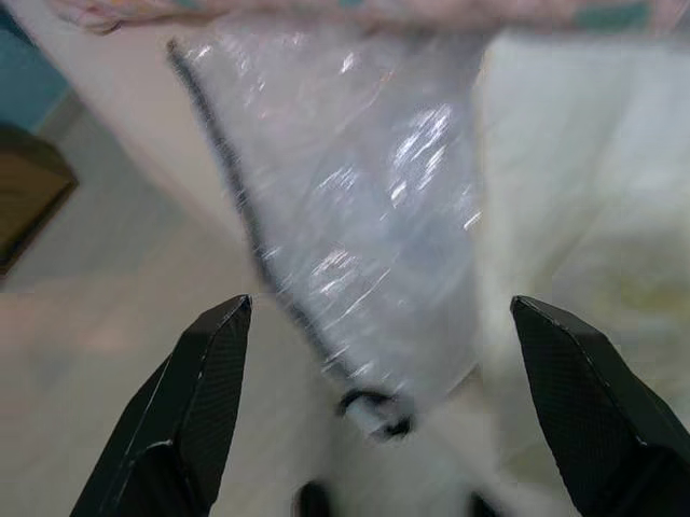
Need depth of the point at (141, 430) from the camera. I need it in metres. ~0.067m
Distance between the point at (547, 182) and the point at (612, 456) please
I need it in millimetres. ~105mm
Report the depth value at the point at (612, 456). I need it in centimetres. ~7.2cm
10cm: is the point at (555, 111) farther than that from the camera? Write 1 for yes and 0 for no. 1
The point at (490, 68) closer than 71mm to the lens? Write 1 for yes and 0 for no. 0
